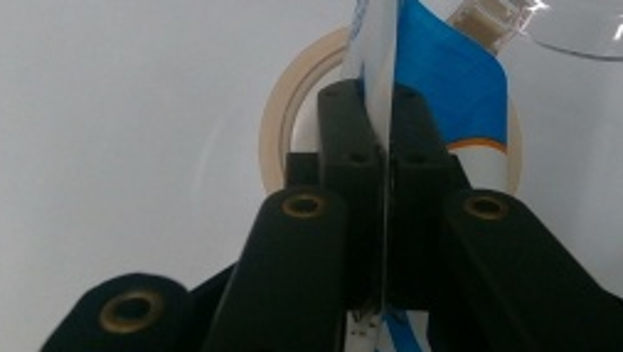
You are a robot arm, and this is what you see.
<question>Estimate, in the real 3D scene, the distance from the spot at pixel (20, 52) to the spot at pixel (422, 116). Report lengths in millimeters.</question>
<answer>227 mm.</answer>
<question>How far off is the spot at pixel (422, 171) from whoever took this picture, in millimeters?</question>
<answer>88 mm.</answer>
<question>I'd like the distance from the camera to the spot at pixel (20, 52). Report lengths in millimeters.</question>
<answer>259 mm.</answer>
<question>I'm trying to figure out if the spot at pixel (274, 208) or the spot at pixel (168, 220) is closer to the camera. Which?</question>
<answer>The spot at pixel (274, 208).</answer>
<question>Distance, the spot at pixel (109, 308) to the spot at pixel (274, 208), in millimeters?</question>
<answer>27 mm.</answer>
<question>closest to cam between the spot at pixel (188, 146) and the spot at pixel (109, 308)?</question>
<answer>The spot at pixel (109, 308).</answer>
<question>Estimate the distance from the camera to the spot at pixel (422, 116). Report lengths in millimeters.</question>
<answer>109 mm.</answer>
